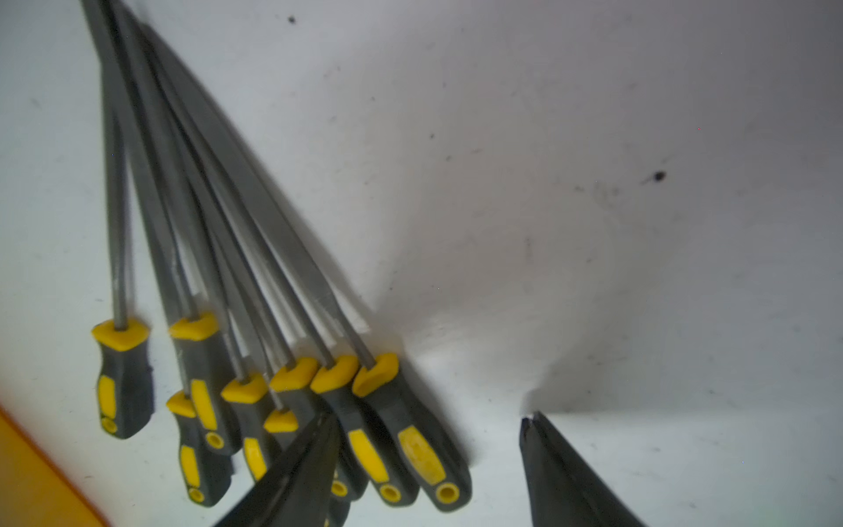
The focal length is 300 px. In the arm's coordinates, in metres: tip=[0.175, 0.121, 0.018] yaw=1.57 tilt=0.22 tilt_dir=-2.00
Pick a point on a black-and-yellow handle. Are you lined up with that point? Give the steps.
Black-and-yellow handle: pixel (124, 383)
Spot straight below the gripper: (432, 392)
Error right in the image ~ -0.135 m
Error up in the image ~ -0.012 m (measured in the arm's xy plane; from this camera angle, the point appears above the landing spot)
Image right, in the arm's axes = (cos(yaw), sin(yaw)) = (cos(1.57), sin(1.57)) = (0.001, 1.000)
Image up, in the arm's axes = (-sin(yaw), cos(yaw)) = (-1.000, 0.001)
Move = error right * image right + error up * image up = -0.135 * (0.001, 1.000) + (-0.012) * (-1.000, 0.001) = (0.012, -0.135) m
Target = tip + move = (0.175, 0.121) + (0.012, -0.135) = (0.187, -0.014) m
Length of the move = sqrt(0.012**2 + (-0.135)**2) = 0.136 m
Lined up (within 0.02 m)? 0.136 >= 0.02, so no
